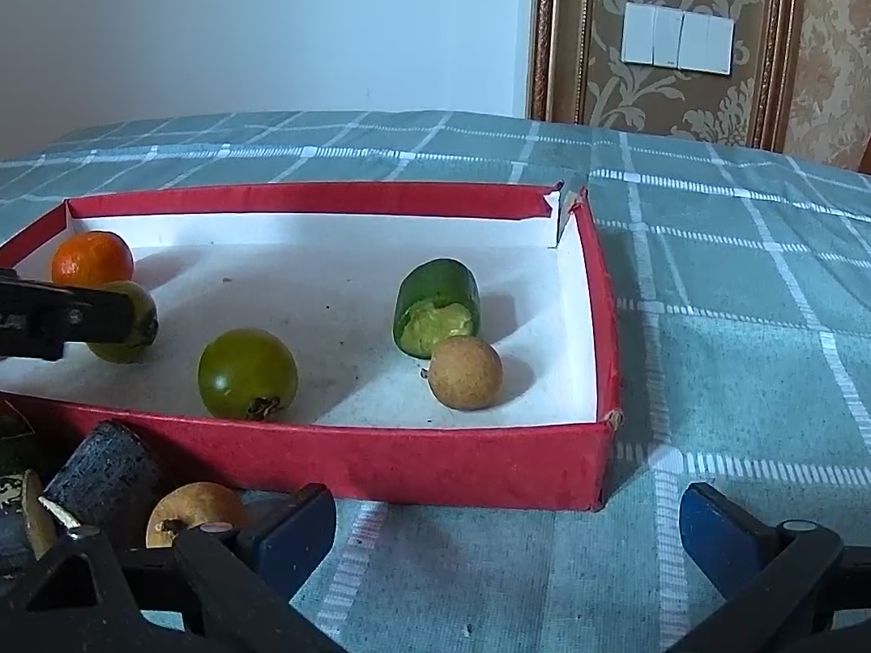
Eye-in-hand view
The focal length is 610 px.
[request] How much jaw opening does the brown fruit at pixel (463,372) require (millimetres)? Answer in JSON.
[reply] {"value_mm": 26}
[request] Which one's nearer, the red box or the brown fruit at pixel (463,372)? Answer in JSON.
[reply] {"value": "brown fruit"}
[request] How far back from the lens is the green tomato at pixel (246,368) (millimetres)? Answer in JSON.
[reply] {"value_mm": 182}
